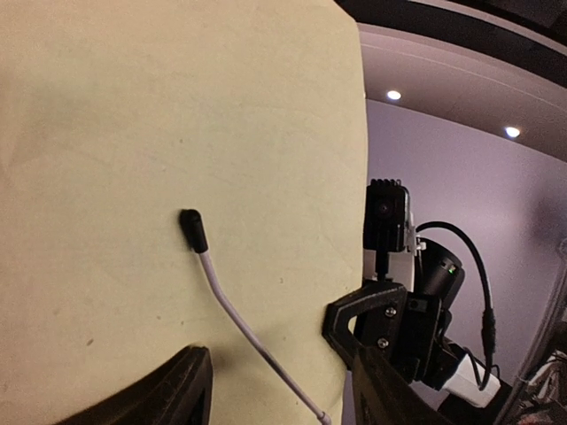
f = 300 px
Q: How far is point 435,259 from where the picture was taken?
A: 26.3 cm
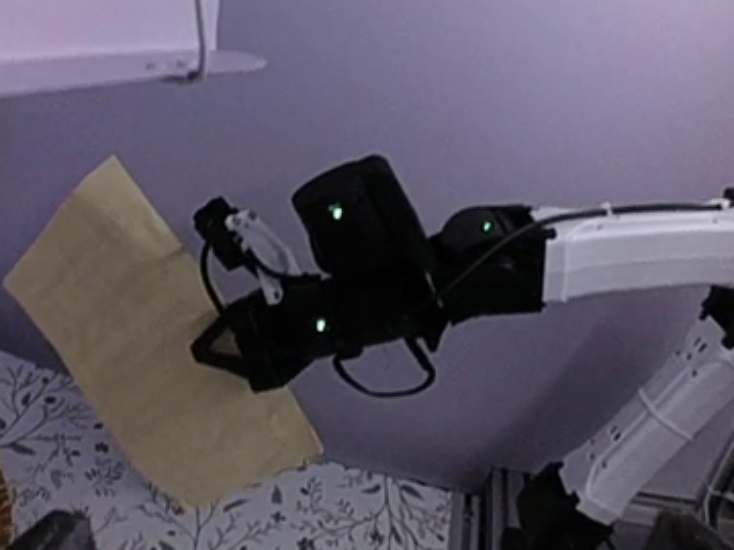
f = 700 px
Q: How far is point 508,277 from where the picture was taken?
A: 45.4 cm
